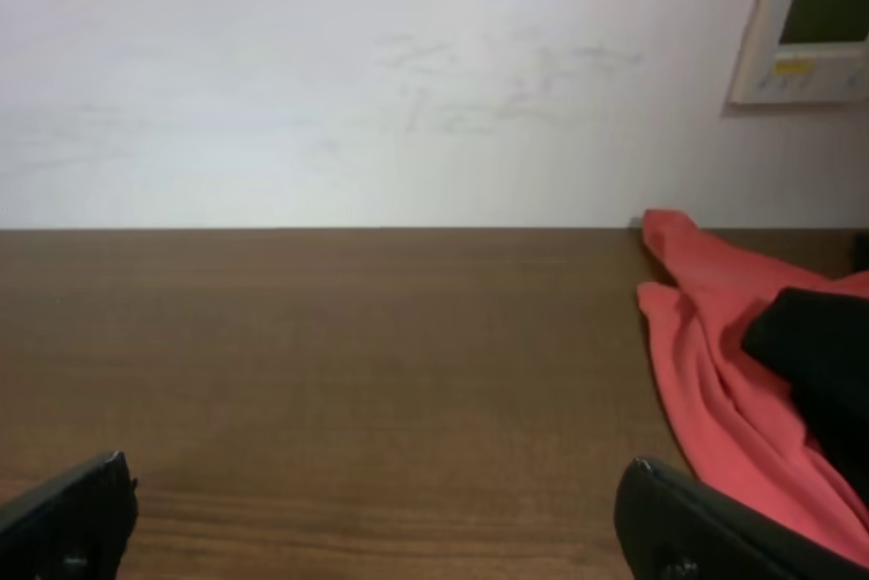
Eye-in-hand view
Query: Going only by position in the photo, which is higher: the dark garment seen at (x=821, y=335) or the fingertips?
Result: the dark garment seen at (x=821, y=335)
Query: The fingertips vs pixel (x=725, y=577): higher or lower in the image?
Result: higher
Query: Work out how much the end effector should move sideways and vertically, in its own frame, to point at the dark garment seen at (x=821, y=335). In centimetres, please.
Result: 28.5 to the right / 9.5 down
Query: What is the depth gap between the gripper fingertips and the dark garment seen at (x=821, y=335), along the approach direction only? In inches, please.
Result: 8.7
